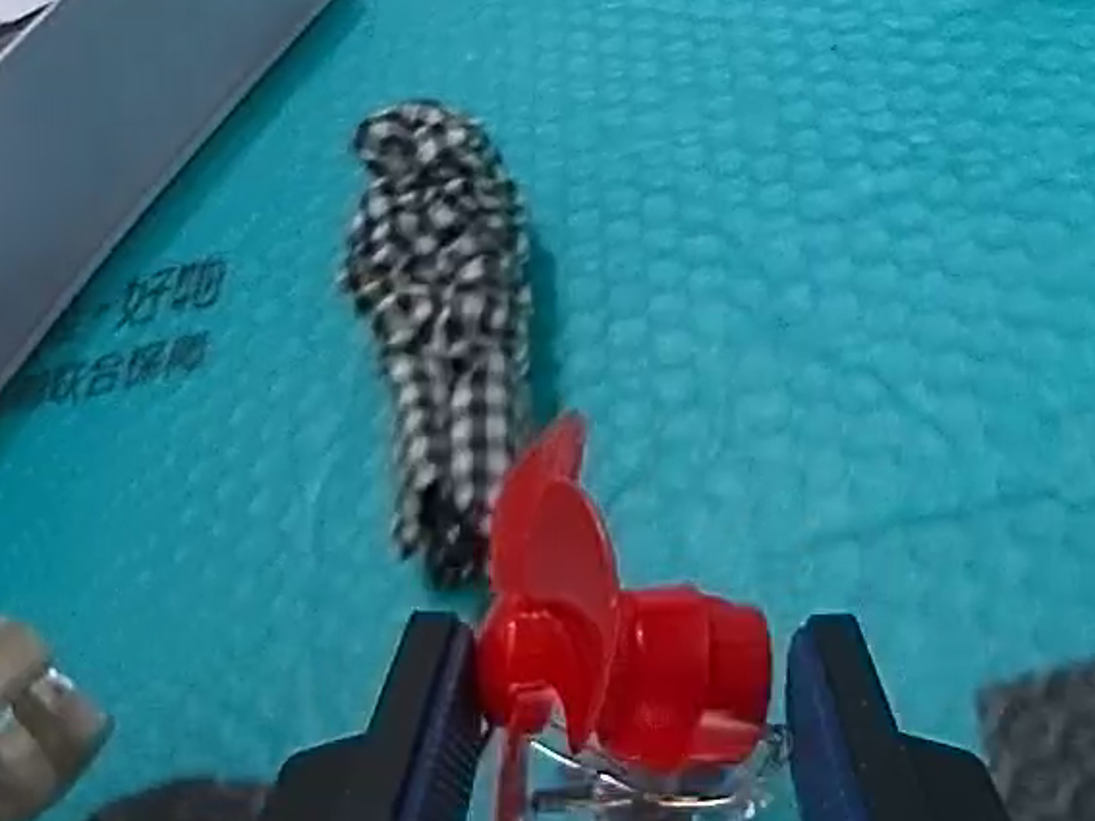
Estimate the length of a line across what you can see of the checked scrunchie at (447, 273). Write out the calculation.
Actual span ≈ 2.8 cm
Opposite edges: (372, 347), (534, 341)
Apparent span = sqrt((534 - 372)^2 + (347 - 341)^2) = 162 px
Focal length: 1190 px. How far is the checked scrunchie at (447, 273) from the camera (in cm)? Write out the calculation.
Distance from the camera = focal length * actual span / apparent span = 1190 * 2.8 / 162 = 20.6 cm
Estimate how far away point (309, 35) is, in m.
0.311
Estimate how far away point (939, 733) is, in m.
0.153
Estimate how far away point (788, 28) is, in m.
0.252
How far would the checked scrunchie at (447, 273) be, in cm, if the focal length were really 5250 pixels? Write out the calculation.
Distance from the camera = focal length * actual span / apparent span = 5250 * 2.8 / 162 = 90.7 cm
